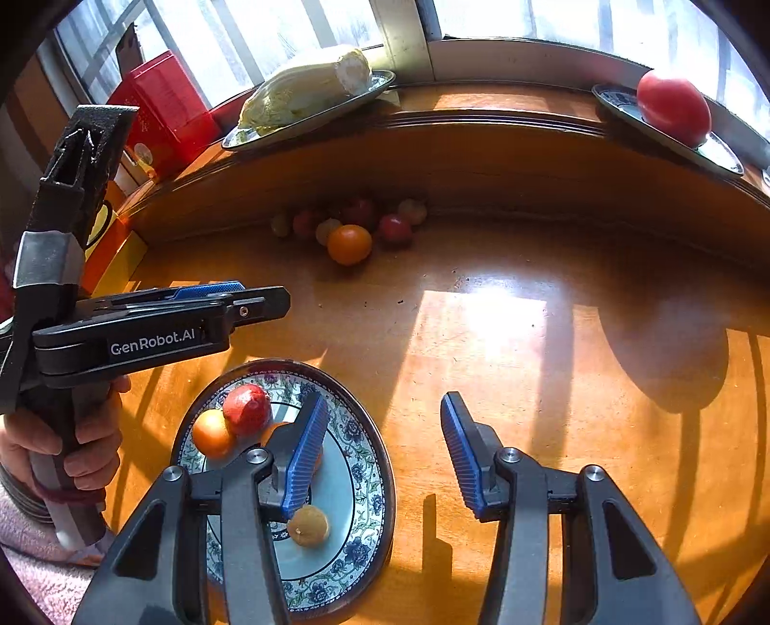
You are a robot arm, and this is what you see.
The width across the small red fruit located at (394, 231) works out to 0.03 metres.
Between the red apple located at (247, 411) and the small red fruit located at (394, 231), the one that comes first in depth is the red apple.
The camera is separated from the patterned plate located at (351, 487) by 0.15 metres.
